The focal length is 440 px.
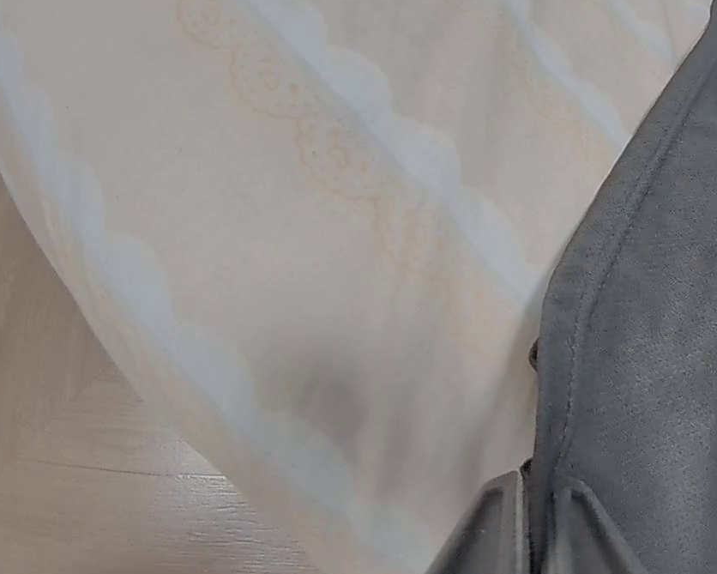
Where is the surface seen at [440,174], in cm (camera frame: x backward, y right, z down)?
(-12.0, 2.1, -3.1)

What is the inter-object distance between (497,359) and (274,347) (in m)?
0.054

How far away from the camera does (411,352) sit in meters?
0.108

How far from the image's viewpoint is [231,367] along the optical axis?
10.8 centimetres

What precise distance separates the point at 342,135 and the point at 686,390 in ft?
0.408

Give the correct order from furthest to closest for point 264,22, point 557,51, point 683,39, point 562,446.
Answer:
point 683,39 > point 557,51 > point 264,22 > point 562,446

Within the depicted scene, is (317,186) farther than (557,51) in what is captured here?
No

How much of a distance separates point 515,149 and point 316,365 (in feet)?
0.278

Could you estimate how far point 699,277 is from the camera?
119 millimetres

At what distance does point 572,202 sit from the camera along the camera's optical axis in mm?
126

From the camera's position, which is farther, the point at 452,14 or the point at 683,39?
the point at 683,39

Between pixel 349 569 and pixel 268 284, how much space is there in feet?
0.253

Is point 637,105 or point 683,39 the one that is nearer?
point 637,105

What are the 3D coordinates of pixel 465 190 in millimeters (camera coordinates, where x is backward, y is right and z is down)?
(-120, 28, -27)

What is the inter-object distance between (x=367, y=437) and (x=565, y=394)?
50 mm

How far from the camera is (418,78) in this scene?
0.126 metres

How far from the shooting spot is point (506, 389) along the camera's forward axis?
0.108 metres

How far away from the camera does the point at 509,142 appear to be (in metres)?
0.127

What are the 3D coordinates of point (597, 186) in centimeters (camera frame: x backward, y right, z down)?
(-12.9, 7.6, -3.3)

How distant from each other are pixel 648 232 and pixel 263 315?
117 millimetres

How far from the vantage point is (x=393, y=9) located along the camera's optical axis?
5.20 inches

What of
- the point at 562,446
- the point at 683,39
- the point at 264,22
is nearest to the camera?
the point at 562,446

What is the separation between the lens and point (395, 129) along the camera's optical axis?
121 millimetres
